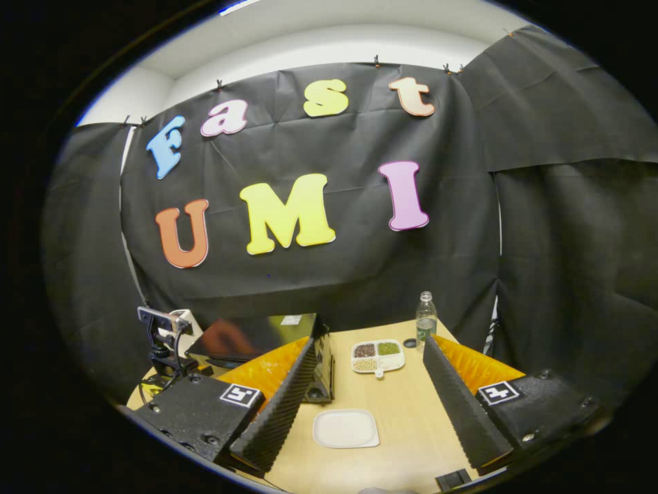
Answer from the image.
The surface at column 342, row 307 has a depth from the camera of 83.8 centimeters.
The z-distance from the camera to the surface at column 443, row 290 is 82.5 centimeters.
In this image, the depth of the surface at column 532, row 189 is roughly 50.2 centimeters.
